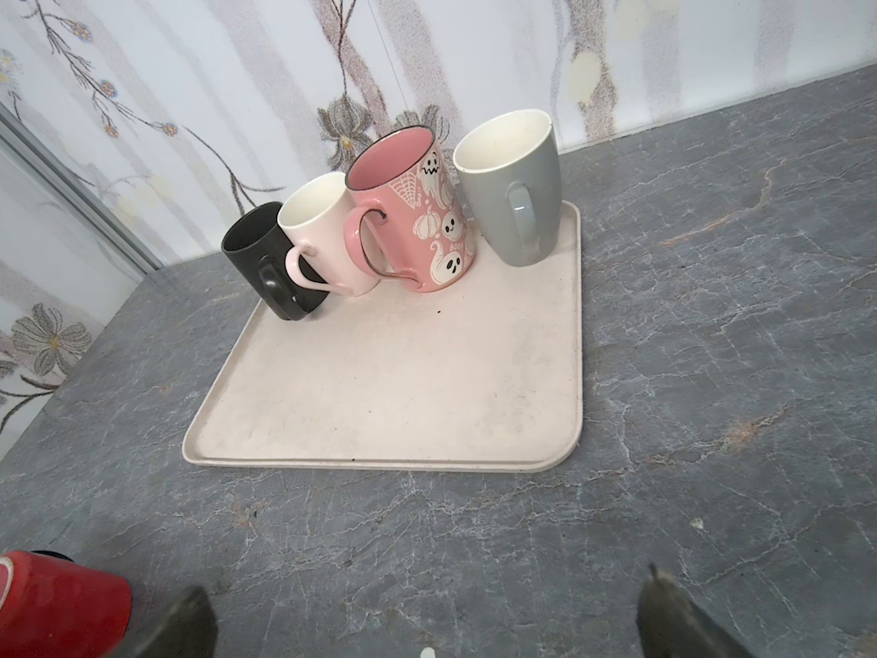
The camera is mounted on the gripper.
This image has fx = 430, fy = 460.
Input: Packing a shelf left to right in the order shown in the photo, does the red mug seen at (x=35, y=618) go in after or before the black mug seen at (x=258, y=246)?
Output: before
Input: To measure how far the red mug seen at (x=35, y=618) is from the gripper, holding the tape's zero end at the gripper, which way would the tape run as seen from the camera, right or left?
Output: left
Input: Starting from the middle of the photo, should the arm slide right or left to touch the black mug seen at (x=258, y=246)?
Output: left
